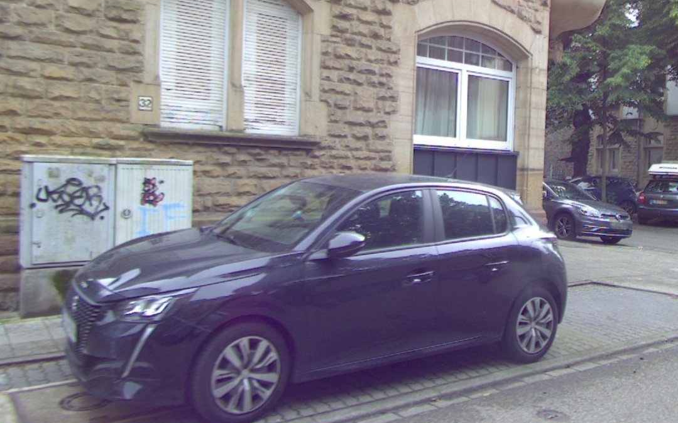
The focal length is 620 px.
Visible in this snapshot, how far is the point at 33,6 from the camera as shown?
5.83 meters

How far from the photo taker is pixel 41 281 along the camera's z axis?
574cm

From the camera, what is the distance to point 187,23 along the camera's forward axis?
22.5 feet

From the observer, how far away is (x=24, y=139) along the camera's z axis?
19.5 ft

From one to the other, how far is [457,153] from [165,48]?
14.7ft

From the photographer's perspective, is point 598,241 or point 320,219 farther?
point 598,241

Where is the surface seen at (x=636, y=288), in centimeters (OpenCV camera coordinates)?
(384, 95, 786)

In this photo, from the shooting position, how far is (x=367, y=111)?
808 cm

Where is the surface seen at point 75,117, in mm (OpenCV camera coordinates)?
(-2583, -890, 6166)

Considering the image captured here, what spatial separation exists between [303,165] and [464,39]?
3.97 m

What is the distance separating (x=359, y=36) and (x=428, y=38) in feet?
6.42

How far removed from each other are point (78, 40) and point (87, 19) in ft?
0.74

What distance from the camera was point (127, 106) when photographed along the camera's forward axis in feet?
21.0

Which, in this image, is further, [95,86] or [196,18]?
[196,18]

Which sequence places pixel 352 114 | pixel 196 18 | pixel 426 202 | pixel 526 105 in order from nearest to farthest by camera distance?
pixel 426 202, pixel 196 18, pixel 352 114, pixel 526 105

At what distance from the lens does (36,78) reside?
19.5 feet

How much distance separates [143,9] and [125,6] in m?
0.19

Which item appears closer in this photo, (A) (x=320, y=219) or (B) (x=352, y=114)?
(A) (x=320, y=219)

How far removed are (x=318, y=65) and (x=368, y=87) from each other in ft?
2.65

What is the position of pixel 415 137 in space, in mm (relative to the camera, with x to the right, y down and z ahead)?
(1101, -1038, 8862)

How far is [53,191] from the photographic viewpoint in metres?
5.69

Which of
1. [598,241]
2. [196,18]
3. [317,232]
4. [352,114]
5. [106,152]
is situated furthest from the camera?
[598,241]

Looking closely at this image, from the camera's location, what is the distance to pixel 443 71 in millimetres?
9602
